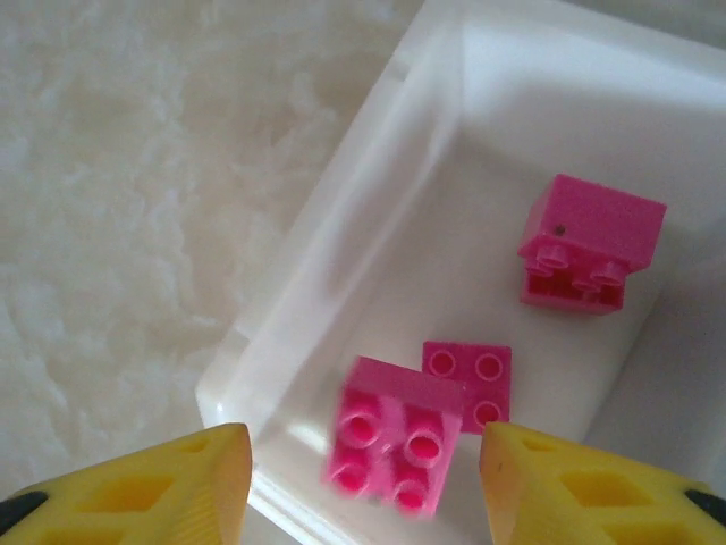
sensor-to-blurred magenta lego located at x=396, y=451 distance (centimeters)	11.8
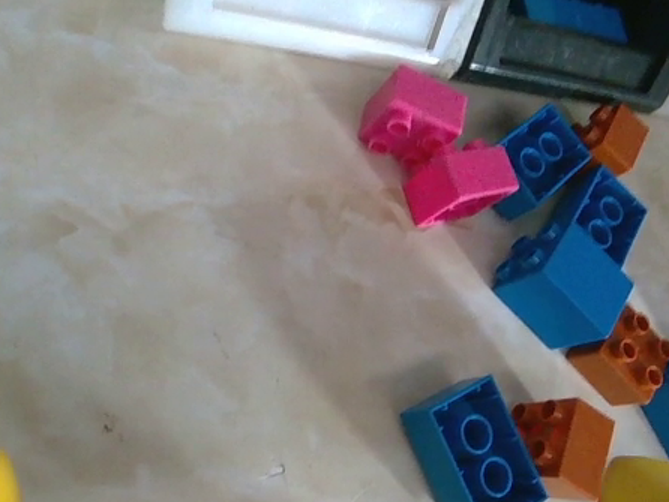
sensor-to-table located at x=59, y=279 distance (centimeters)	18.6
